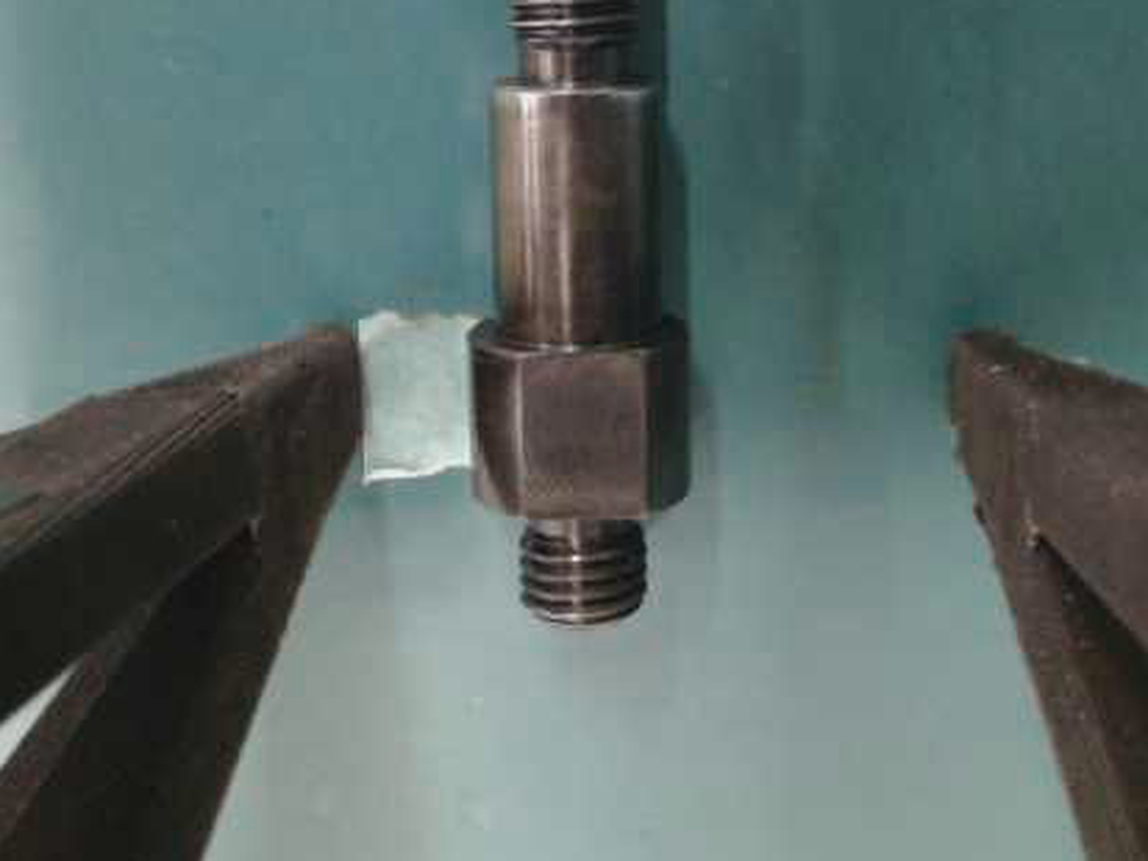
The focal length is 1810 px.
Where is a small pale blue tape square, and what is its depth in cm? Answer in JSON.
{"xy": [418, 395], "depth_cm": 17.1}
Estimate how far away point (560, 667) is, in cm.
18.1
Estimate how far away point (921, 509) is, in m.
0.179
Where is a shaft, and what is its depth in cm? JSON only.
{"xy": [574, 354], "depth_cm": 15.8}
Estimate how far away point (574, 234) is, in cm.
15.7
